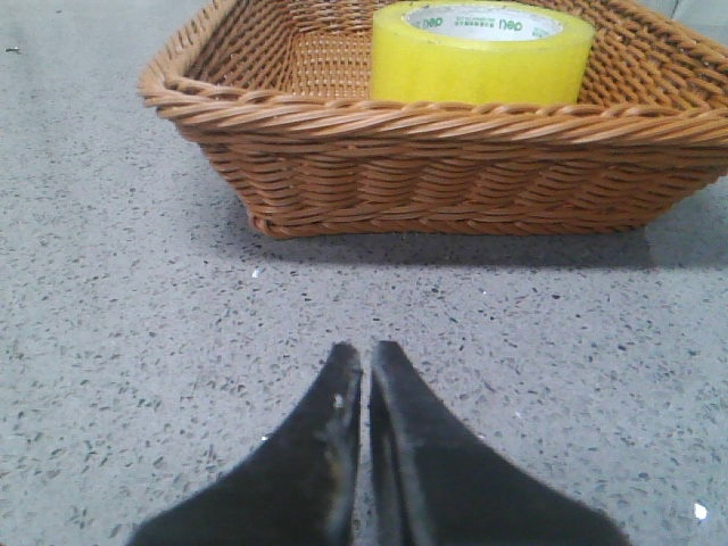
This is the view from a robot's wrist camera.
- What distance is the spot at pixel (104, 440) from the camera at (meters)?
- around 0.154 m
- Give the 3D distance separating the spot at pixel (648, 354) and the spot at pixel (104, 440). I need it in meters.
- around 0.170 m
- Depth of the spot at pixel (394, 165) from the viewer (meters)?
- around 0.195 m
